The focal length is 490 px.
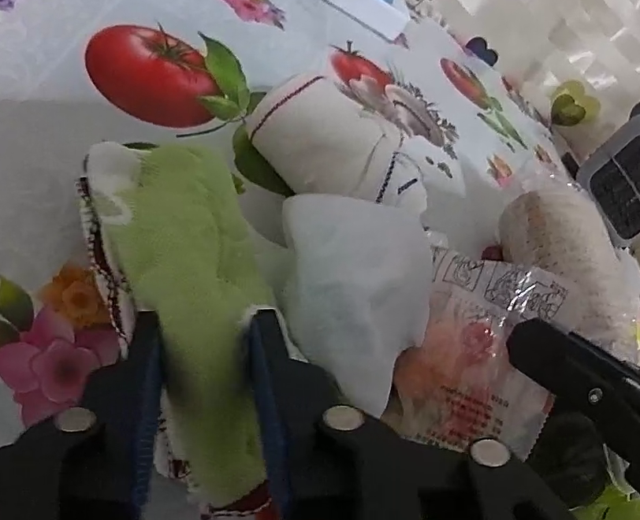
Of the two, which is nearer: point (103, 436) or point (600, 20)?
point (103, 436)

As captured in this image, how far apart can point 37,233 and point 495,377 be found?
0.163m

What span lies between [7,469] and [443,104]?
0.388m

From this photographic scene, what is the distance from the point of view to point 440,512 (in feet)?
0.250

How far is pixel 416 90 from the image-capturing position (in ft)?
1.183

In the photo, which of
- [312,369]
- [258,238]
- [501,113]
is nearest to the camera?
[312,369]

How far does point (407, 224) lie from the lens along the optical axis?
0.552 ft

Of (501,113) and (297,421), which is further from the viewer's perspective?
(501,113)

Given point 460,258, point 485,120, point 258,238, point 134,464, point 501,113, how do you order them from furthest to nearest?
1. point 501,113
2. point 485,120
3. point 460,258
4. point 258,238
5. point 134,464

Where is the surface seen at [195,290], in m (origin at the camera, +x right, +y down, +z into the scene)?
(-0.030, 0.008, 0.116)

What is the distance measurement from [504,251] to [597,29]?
394 mm

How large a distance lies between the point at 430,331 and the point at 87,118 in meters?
0.150

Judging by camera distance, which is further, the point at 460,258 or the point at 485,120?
the point at 485,120

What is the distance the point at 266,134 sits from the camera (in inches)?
7.44

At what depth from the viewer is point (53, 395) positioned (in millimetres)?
116

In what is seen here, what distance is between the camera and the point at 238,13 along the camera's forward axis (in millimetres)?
266

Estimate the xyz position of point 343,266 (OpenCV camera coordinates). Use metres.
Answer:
(0.007, 0.002, 0.147)

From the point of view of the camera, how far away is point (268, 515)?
0.139 meters

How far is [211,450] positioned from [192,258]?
48 millimetres

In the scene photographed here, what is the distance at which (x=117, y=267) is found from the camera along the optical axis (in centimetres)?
11.4

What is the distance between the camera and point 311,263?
0.145m

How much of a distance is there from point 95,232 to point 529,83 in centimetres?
58.8

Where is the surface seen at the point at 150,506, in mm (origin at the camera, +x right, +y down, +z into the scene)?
(-43, 71, 119)
